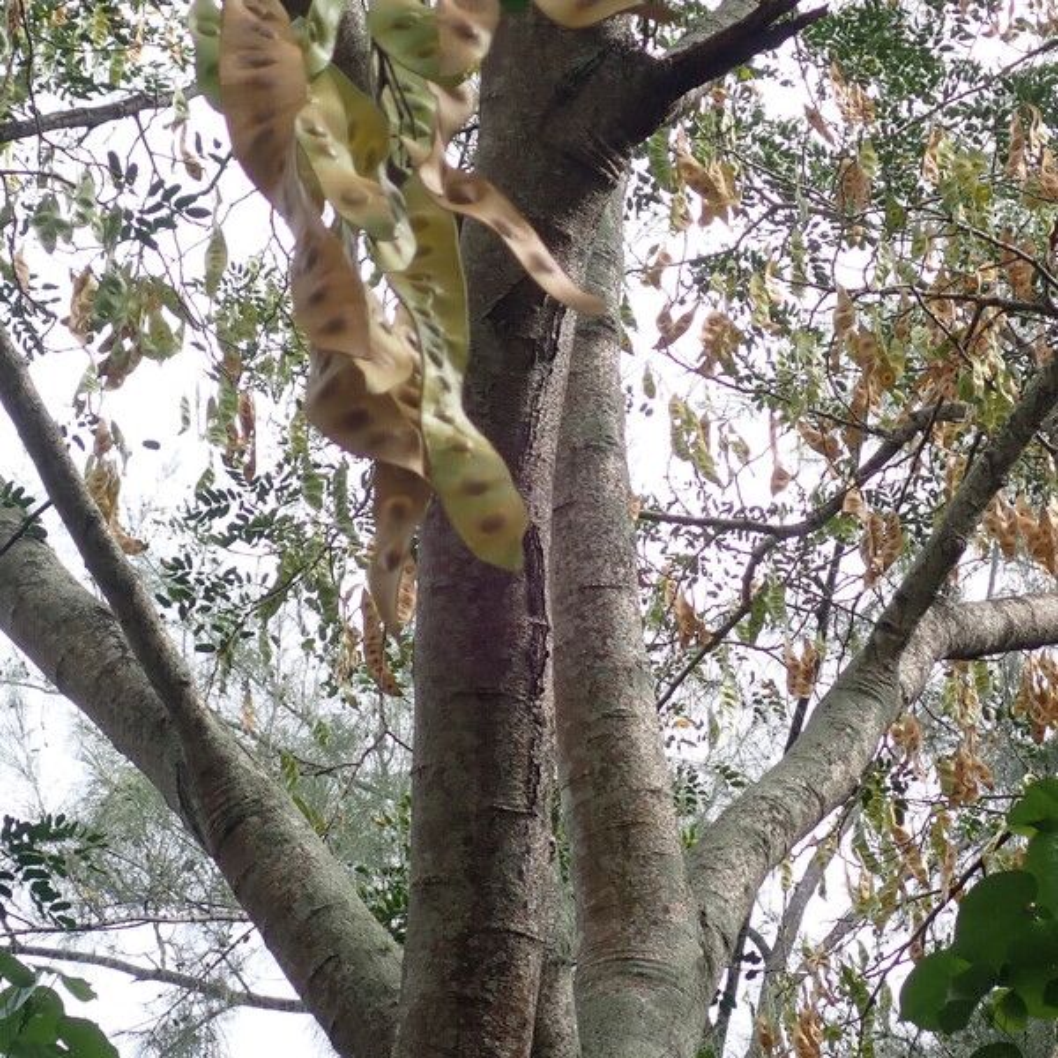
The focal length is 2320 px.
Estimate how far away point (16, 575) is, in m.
2.036
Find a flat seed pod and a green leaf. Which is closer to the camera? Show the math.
Flat seed pod: at (443, 381), depth ~ 99.1 cm
Green leaf: at (993, 916), depth ~ 154.0 cm
Compare the depths: 99.1 < 154.0
Closer: flat seed pod
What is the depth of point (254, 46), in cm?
100.7
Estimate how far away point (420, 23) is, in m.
1.065
